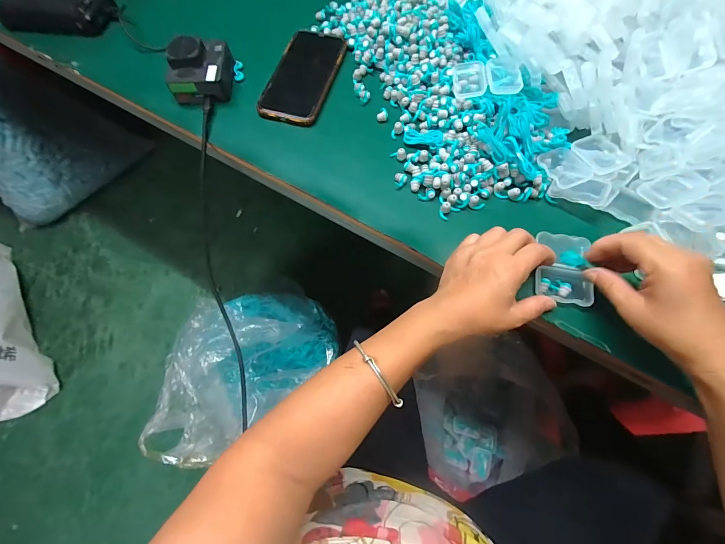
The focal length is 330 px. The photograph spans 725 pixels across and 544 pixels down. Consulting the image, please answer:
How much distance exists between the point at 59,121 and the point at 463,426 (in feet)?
4.838

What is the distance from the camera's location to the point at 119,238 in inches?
45.43

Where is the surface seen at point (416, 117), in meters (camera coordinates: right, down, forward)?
(0.069, -0.196, 0.421)

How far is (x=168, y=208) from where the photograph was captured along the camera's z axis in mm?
1211

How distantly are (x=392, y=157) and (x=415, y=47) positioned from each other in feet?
0.504

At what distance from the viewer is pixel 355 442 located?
10.97 inches

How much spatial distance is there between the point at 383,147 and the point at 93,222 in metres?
1.222

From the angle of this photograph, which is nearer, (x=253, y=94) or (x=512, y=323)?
(x=512, y=323)

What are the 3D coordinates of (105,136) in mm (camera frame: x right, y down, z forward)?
(-897, -472, 1158)

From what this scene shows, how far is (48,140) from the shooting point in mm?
1018

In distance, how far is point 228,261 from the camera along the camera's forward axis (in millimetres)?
1148

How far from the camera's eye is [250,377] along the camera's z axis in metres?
0.697

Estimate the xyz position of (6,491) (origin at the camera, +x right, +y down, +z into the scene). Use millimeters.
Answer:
(-923, 568, 860)

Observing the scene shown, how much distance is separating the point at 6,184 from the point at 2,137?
5.05 inches

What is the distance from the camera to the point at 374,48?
44.7cm

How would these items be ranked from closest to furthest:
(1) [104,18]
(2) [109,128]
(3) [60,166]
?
(1) [104,18] < (3) [60,166] < (2) [109,128]

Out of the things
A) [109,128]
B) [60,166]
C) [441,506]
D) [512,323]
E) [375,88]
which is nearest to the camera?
[512,323]

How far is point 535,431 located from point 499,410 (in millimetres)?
74

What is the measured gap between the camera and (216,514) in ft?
0.669

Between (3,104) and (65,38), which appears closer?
(65,38)

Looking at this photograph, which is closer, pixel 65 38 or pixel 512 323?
pixel 512 323

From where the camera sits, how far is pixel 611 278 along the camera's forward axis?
0.292 meters

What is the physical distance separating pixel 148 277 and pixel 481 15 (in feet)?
3.783
